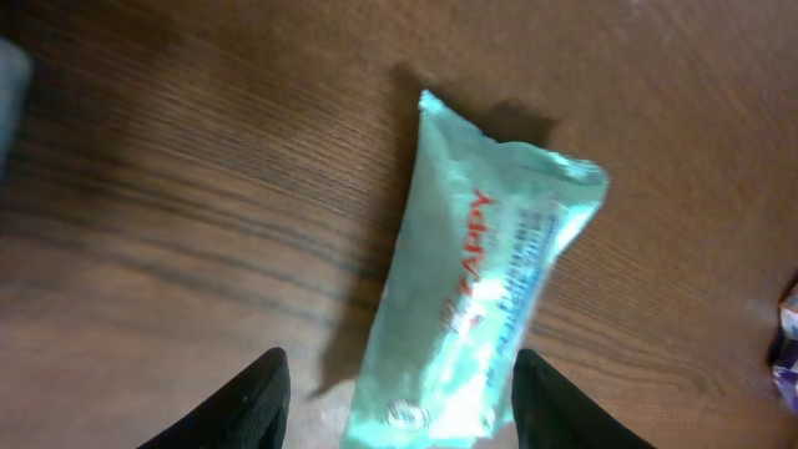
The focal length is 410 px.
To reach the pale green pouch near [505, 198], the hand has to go right.
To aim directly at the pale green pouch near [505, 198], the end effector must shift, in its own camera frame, up.
